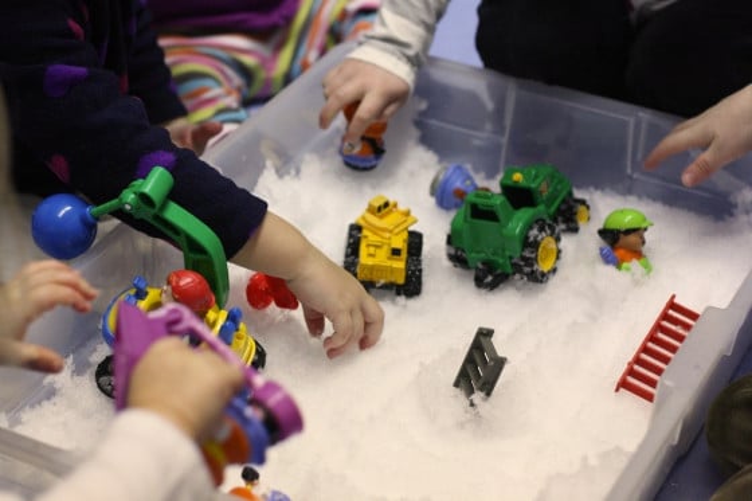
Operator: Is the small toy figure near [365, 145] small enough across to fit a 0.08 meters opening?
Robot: yes
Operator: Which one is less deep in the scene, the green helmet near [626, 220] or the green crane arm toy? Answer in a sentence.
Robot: Between the green crane arm toy and the green helmet near [626, 220], the nearer to the camera turns out to be the green crane arm toy.
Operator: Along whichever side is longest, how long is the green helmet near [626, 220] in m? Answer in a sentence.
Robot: Based on the photo, the length of the green helmet near [626, 220] is estimated at 0.039 meters.
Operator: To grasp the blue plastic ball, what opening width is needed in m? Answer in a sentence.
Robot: The width across the blue plastic ball works out to 0.047 meters.
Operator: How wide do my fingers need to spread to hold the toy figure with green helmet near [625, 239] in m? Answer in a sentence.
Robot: The physical width of the toy figure with green helmet near [625, 239] comes out to 0.034 meters.
